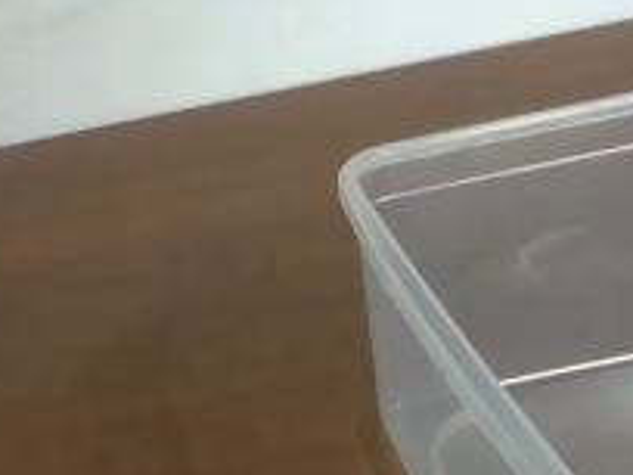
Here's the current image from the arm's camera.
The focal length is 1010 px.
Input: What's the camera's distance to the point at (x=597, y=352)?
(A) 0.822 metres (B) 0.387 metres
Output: (B) 0.387 metres
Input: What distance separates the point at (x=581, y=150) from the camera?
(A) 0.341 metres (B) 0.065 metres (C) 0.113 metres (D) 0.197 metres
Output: (A) 0.341 metres
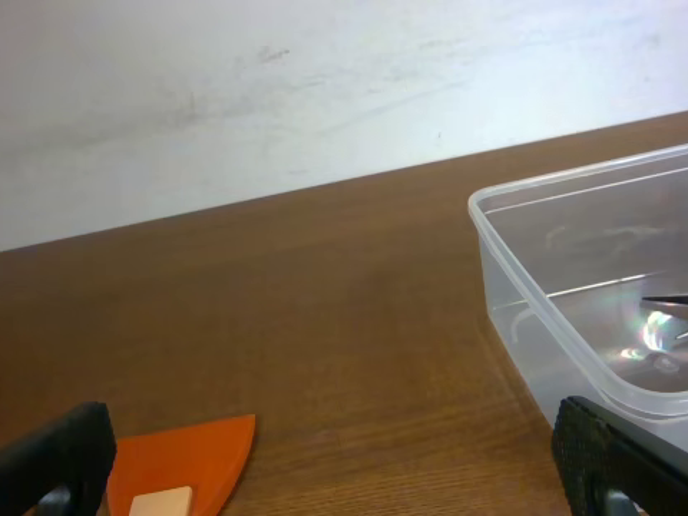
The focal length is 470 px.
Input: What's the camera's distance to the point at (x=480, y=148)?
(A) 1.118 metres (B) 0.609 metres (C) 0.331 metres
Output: (B) 0.609 metres
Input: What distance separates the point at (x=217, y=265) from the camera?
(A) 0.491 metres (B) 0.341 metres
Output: (A) 0.491 metres
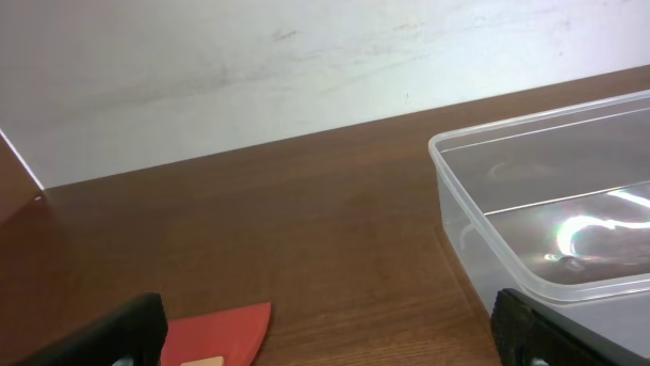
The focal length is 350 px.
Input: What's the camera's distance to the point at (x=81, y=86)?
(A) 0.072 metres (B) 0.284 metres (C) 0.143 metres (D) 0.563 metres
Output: (D) 0.563 metres
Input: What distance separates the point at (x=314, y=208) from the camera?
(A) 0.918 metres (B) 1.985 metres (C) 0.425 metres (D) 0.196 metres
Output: (C) 0.425 metres
